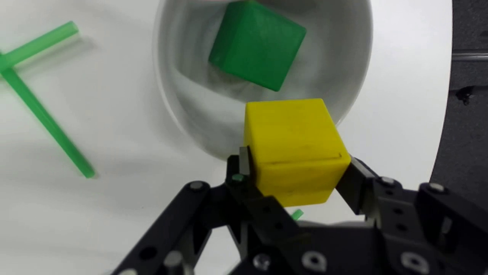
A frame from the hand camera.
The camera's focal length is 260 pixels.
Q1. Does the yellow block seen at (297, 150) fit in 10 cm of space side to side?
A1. Yes.

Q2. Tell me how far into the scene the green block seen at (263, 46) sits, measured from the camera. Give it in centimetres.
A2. Around 18.4 cm.

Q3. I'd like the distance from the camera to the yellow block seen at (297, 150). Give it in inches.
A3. Around 5.6 in.

